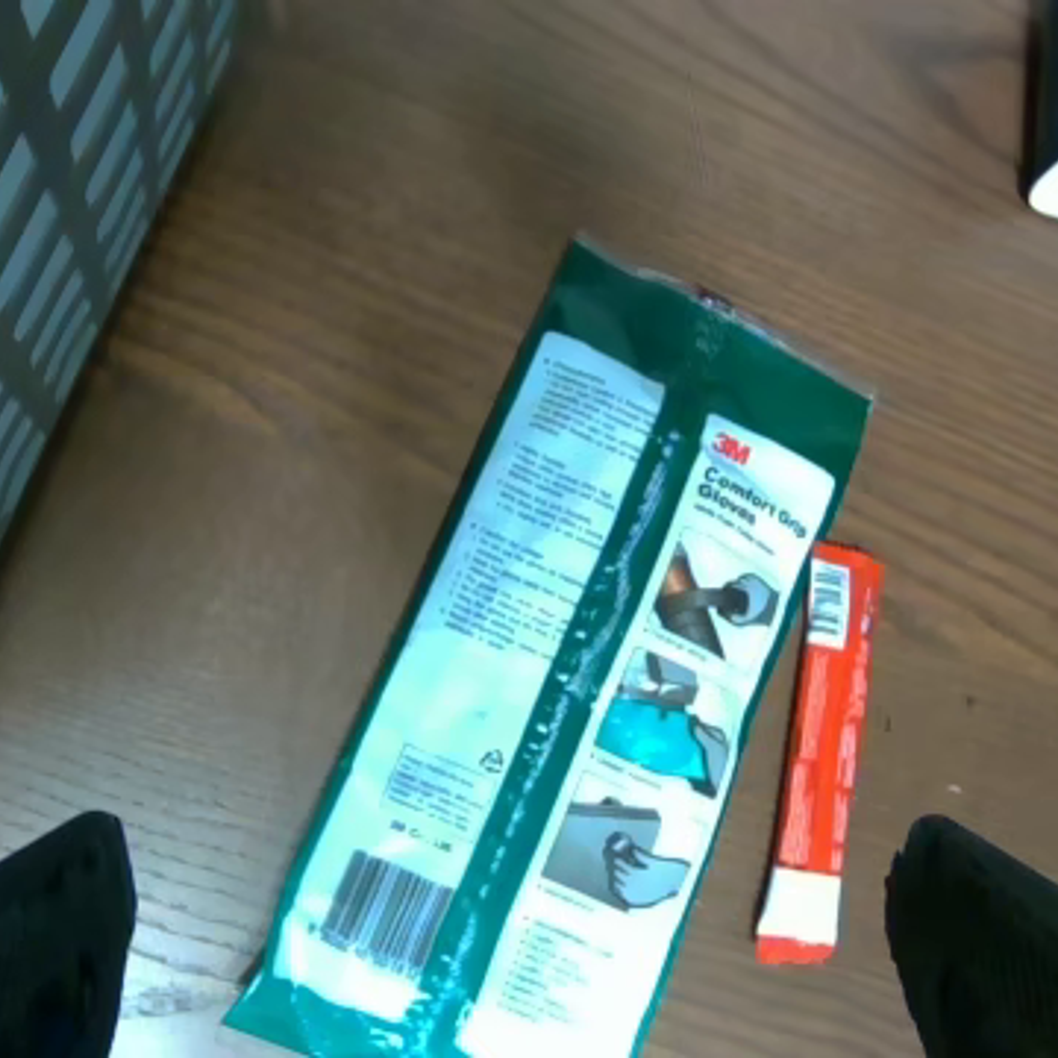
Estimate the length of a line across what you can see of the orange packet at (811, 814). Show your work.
Physical span ~ 15.6 cm
Edge pixels: (793, 963), (846, 549)
Span in pixels = sqrt((846 - 793)**2 + (963 - 549)**2) = 417 px
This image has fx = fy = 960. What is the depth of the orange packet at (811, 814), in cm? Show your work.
Distance from the camera = focal length * physical span / span in pixels = 960 * 15.6 / 417 = 35.9 cm
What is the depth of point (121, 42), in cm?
19.8
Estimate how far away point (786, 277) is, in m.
0.390
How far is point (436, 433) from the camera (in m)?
0.352
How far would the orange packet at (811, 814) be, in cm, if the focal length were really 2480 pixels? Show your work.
Distance from the camera = focal length * physical span / span in pixels = 2480 * 15.6 / 417 = 92.8 cm
